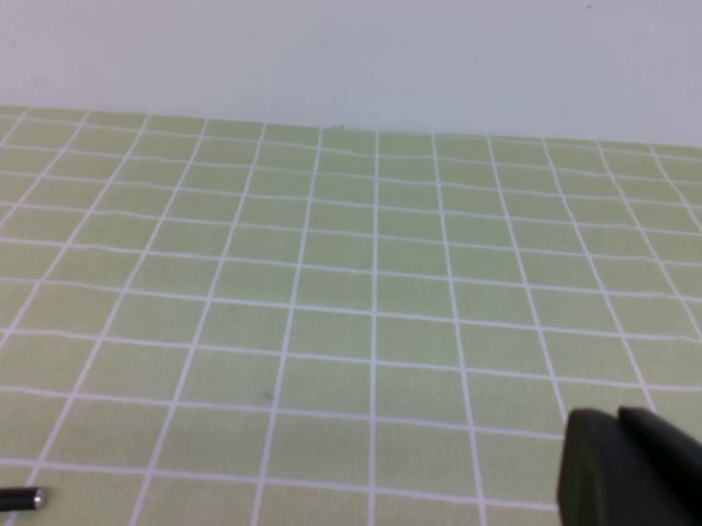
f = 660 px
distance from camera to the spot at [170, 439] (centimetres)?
30.1 cm

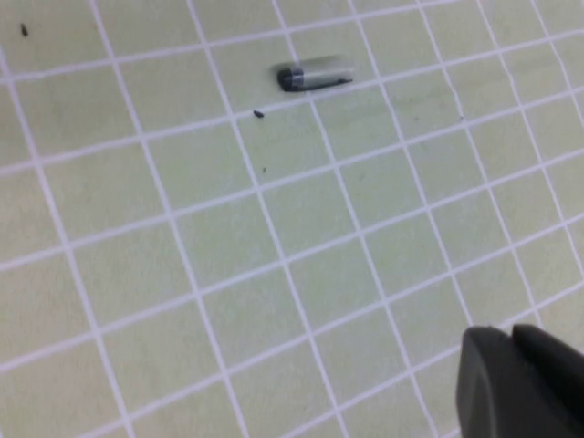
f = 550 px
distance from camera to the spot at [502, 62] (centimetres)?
33.8 cm

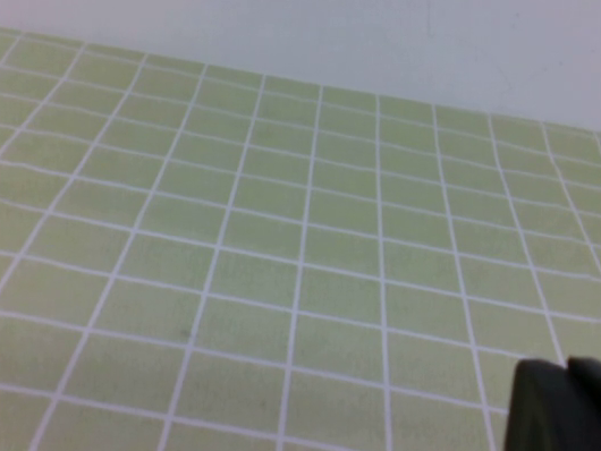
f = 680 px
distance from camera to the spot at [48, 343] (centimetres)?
30.8 cm

